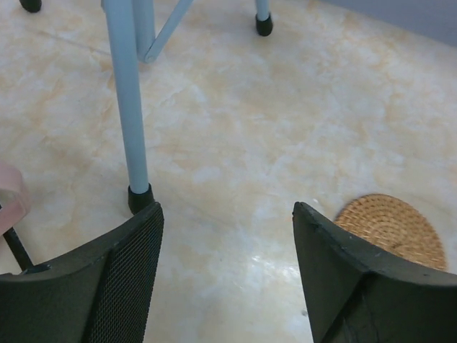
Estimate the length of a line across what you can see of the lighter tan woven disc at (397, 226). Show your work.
Real size ~ 9.0 cm
Edge pixels: (348, 202), (444, 250)
Apparent size = sqrt((444 - 348)**2 + (250 - 202)**2) = 107 px
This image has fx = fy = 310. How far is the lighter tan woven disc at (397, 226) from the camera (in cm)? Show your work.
Depth = focal length * real size / apparent size = 310 * 9.0 / 107 = 26.1 cm
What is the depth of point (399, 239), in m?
0.261
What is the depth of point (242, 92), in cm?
31.6
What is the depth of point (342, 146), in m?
0.303
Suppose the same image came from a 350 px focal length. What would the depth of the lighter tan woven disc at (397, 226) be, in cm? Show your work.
Depth = focal length * real size / apparent size = 350 * 9.0 / 107 = 29.4 cm
